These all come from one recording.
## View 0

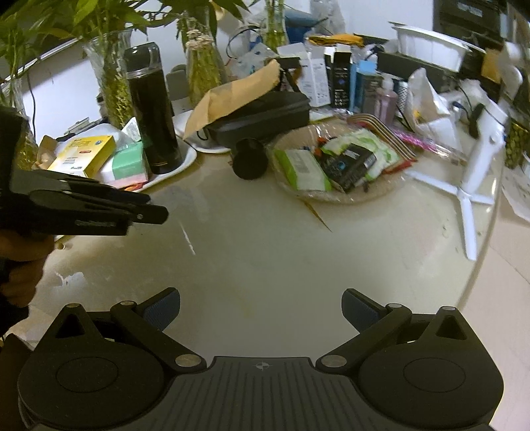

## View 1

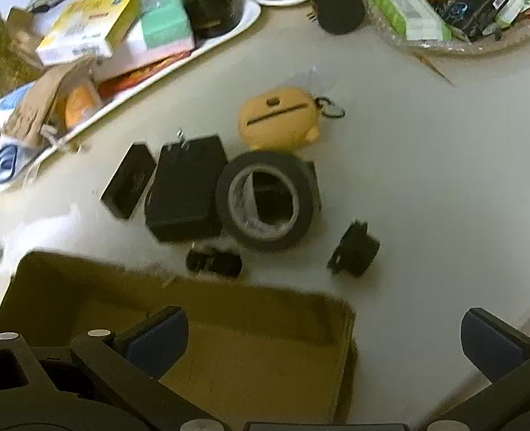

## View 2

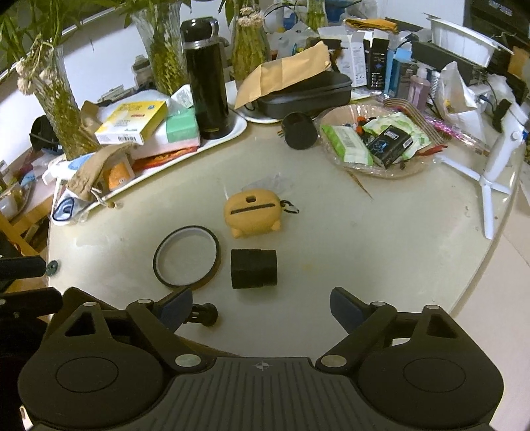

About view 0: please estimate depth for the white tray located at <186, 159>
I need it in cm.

approx. 44.6 centimeters

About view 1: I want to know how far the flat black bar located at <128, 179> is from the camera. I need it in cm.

approx. 36.1 centimeters

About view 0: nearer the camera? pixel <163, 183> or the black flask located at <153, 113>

the black flask located at <153, 113>

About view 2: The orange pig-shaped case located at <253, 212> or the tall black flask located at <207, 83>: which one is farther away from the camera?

the tall black flask

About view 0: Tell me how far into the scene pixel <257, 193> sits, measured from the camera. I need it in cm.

approx. 37.0 centimeters

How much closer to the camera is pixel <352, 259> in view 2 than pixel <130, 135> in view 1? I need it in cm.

15.8 centimeters

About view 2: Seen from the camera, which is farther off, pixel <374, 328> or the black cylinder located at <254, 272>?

the black cylinder located at <254, 272>

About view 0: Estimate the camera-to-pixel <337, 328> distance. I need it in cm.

approx. 22.1 centimeters

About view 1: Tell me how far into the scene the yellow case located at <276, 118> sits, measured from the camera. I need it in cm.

approx. 34.2 centimeters

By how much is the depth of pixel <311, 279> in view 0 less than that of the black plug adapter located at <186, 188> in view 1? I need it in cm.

5.6 centimeters

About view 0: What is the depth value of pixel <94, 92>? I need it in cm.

approx. 67.7 centimeters

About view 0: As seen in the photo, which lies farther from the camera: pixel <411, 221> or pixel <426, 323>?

pixel <411, 221>

